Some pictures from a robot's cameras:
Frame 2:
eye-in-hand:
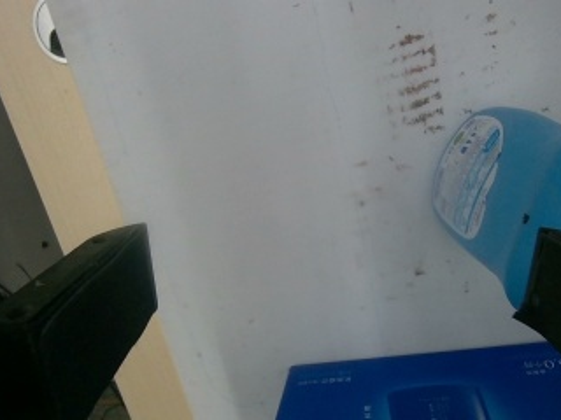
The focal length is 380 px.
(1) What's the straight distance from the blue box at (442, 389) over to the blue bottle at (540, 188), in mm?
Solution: around 210 mm
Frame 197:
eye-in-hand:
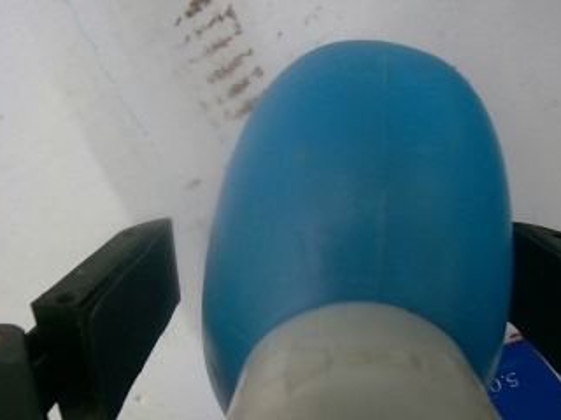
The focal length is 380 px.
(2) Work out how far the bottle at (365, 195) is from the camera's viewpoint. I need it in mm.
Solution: around 67 mm
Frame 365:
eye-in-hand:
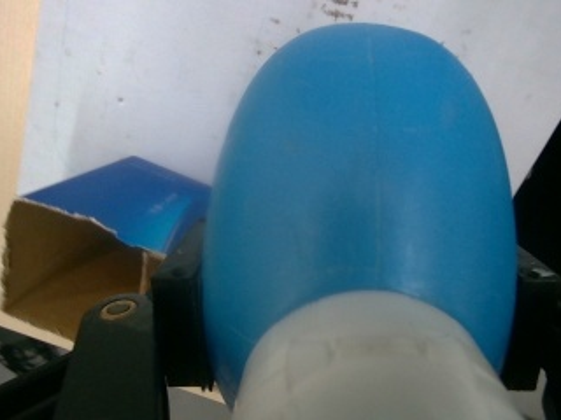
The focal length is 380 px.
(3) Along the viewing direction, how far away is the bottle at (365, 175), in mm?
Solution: around 66 mm
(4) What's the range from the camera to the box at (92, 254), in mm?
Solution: around 390 mm
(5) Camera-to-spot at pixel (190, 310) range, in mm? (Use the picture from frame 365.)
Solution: around 75 mm
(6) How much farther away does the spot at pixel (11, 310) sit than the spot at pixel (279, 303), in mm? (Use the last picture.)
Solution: around 234 mm
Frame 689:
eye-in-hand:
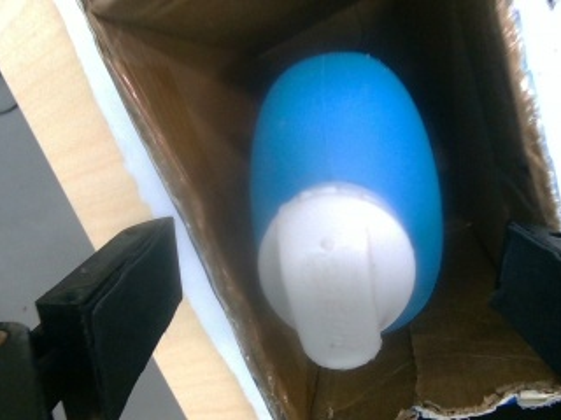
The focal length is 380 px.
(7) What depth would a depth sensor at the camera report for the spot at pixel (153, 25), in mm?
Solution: around 120 mm
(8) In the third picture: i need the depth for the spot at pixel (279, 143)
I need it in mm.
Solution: around 72 mm
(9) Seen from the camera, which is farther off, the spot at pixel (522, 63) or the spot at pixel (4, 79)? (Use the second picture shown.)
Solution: the spot at pixel (4, 79)
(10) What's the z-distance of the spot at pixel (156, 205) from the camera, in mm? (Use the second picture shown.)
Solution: around 236 mm
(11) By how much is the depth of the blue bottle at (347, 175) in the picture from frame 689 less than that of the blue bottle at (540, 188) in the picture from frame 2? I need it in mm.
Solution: 54 mm
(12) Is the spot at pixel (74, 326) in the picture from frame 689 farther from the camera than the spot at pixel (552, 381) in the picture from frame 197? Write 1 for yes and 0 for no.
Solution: 0
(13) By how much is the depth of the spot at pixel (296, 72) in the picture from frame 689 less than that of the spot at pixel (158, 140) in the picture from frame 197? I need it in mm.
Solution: 115 mm
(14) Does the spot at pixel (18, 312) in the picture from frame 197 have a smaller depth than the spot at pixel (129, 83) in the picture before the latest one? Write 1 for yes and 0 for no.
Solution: 1
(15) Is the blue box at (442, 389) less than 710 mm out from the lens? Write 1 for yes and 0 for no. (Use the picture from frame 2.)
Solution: 1
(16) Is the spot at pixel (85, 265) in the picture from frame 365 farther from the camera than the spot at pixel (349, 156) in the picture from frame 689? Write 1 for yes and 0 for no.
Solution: 1
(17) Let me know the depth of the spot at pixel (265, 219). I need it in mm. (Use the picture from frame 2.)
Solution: around 325 mm
